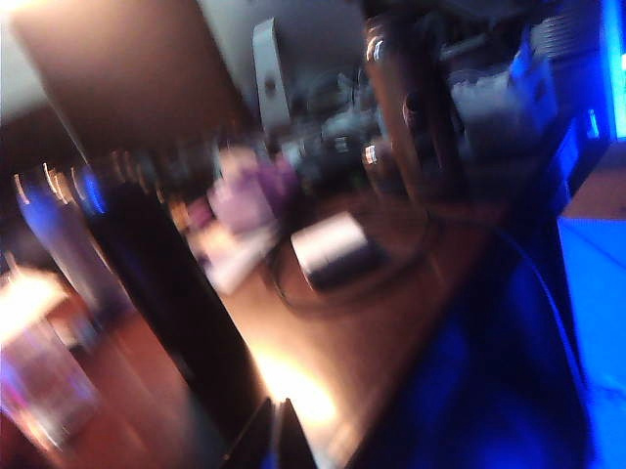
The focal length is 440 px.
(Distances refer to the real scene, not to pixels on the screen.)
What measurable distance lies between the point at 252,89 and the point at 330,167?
0.859 m

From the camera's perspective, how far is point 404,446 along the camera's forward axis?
12.20 inches

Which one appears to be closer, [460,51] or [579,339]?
[579,339]

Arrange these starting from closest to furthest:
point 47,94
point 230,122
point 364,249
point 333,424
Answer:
point 333,424 → point 364,249 → point 230,122 → point 47,94

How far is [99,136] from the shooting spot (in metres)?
1.131

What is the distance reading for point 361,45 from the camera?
3.879ft

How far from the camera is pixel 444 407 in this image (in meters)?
0.347

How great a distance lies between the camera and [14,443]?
445mm

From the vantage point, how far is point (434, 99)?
501 mm

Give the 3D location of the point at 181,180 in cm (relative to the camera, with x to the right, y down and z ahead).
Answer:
(-33.4, -12.9, 108.6)

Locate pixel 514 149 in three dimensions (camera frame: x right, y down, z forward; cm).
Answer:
(25.1, -10.8, 57.2)

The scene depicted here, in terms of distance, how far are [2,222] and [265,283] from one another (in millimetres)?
1046

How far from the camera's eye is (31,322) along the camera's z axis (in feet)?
1.430

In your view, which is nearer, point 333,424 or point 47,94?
point 333,424

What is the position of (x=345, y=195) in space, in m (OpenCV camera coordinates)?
(0.042, -0.057, 0.680)

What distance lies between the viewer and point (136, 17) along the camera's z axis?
0.805 meters

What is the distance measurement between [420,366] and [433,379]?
0.063ft

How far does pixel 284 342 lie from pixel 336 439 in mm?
130

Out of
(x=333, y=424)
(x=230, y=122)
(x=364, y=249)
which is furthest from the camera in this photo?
(x=230, y=122)

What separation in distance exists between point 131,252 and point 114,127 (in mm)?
823

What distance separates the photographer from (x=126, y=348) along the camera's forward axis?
0.529 m

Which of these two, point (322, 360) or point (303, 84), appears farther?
point (303, 84)

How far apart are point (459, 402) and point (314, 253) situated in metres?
0.204
